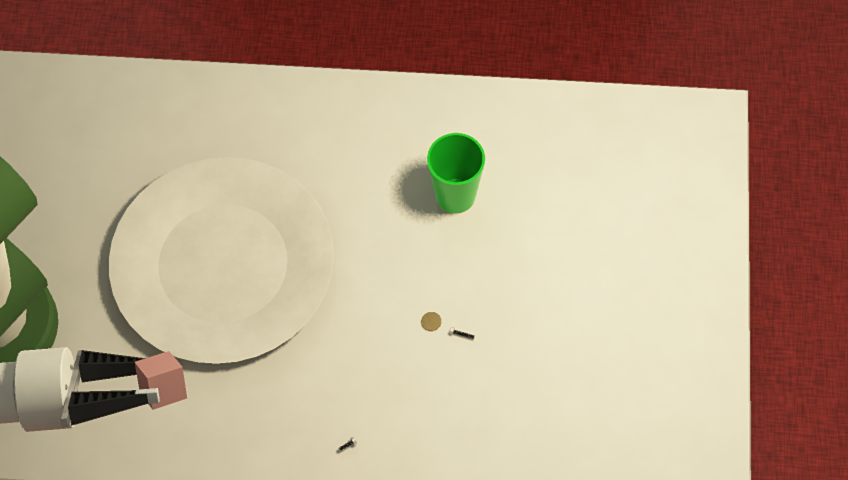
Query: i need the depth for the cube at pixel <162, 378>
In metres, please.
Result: I'd say 1.57 m.
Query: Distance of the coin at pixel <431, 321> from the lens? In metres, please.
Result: 2.00 m or so.
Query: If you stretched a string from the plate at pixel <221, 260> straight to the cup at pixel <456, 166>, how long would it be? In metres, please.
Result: The distance is about 0.29 m.
